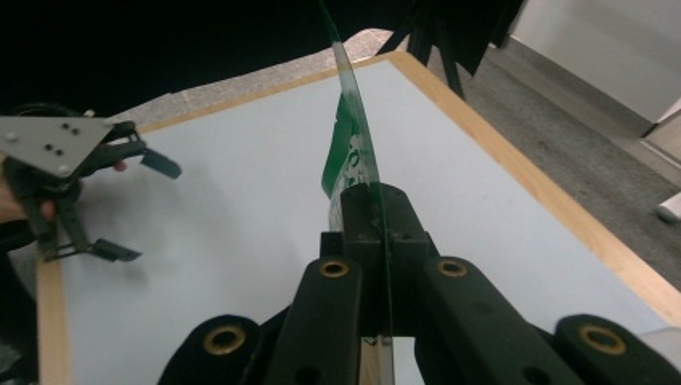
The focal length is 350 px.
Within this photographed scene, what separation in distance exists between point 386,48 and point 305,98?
113.7 cm

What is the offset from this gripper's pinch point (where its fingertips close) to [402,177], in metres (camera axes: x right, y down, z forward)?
(0.068, -0.025, 0.318)

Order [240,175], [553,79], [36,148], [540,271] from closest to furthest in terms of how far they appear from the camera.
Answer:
[36,148], [540,271], [240,175], [553,79]

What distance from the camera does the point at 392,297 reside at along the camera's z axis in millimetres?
79

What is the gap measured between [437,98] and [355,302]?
529 millimetres

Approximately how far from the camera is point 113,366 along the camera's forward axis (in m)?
0.302

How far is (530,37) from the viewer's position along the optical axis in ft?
5.335

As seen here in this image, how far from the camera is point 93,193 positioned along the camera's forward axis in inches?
16.00

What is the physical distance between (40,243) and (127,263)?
0.090 meters

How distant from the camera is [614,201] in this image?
1221 millimetres

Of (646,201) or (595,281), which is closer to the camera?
(595,281)

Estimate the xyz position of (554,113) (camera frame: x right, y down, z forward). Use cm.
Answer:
(91.8, -33.8, 148.1)

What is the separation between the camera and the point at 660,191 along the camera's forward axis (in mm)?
1250

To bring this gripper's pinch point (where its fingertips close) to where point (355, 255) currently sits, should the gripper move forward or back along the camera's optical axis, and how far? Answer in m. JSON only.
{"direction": "back", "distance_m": 0.032}

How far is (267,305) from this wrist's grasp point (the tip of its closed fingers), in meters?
0.259

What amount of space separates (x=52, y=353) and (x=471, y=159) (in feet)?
1.589

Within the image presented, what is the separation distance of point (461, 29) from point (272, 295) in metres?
1.335

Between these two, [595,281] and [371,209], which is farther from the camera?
[595,281]

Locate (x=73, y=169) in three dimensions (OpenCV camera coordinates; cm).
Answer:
(-21.8, -1.9, 28.3)

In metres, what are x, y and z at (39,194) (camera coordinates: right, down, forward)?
(-0.250, 0.002, 0.288)

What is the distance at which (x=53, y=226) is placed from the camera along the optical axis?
0.287 m

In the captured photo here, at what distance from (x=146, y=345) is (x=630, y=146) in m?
1.730

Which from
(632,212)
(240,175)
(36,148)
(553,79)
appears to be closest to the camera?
(36,148)

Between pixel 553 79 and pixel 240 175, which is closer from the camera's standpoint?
pixel 240 175

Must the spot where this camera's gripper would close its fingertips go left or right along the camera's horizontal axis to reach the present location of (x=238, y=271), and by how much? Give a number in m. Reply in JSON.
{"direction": "left", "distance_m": 0.112}

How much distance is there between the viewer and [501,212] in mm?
404

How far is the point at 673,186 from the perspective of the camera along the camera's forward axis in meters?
1.264
